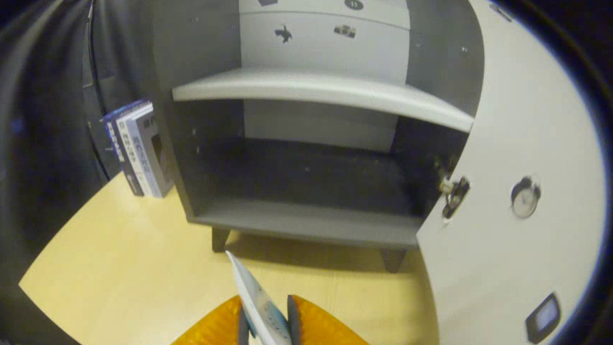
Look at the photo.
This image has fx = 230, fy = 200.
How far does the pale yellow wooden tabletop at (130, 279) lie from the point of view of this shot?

10.7 in

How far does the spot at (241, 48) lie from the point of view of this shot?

16.4 in

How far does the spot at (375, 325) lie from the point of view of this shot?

10.5 in

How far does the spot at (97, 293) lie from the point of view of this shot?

8.8 in

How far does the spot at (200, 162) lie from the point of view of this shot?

11.4 in

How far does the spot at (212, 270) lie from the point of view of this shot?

12.8 in

